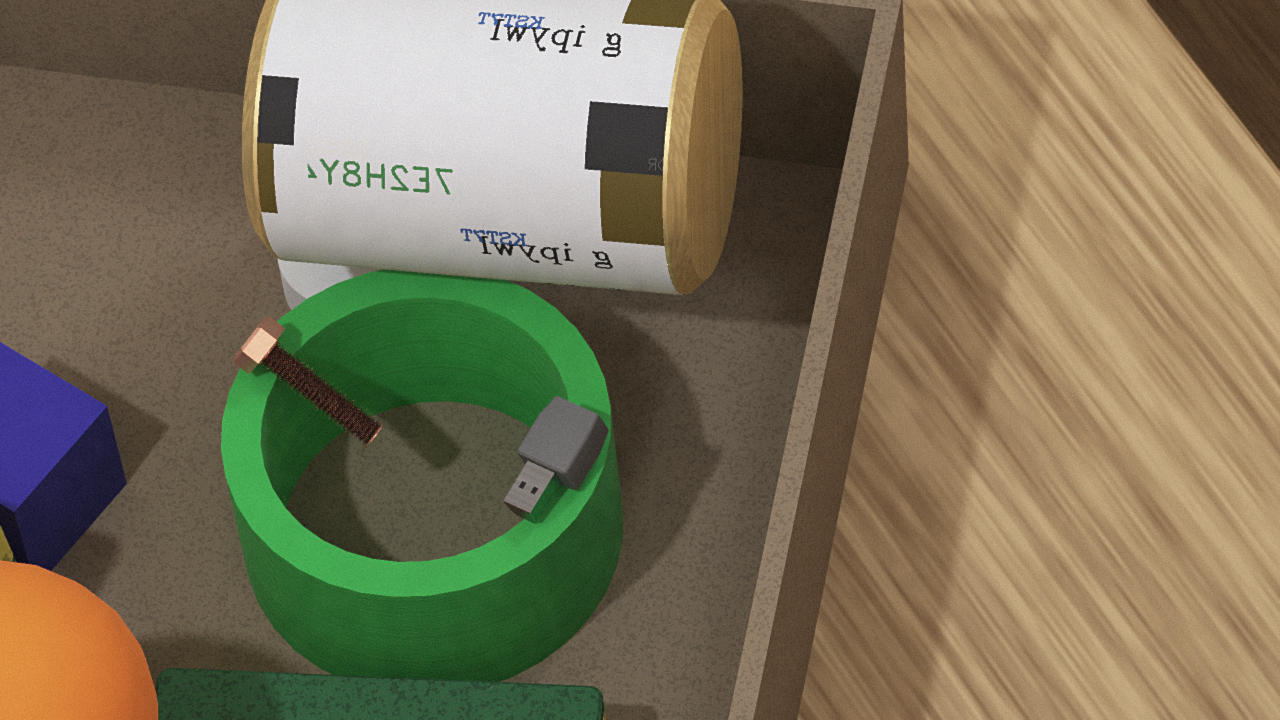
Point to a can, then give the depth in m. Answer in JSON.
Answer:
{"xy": [497, 137], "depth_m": 1.402}

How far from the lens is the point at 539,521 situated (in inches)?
55.65

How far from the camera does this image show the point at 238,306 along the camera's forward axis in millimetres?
1510

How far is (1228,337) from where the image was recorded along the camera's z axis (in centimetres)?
149.1

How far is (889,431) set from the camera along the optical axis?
1.48 meters

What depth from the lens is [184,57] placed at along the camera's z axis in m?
1.54

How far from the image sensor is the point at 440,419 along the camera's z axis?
1488mm

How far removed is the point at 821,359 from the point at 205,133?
21.6cm

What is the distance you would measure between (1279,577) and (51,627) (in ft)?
1.05

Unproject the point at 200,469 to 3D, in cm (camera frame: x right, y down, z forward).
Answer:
(-11.1, 2.8, 148.4)

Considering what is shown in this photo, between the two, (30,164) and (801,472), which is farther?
(30,164)

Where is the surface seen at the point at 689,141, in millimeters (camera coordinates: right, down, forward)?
(12, -52, 1397)

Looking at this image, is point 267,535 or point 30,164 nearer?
point 267,535

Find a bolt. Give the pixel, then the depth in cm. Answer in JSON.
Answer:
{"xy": [303, 380], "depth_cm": 143.4}

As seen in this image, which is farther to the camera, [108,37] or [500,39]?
[108,37]

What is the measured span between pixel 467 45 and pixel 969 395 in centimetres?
16.9

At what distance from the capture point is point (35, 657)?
131.1 centimetres

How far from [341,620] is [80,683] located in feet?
0.39

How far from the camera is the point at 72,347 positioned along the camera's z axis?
150.6 centimetres
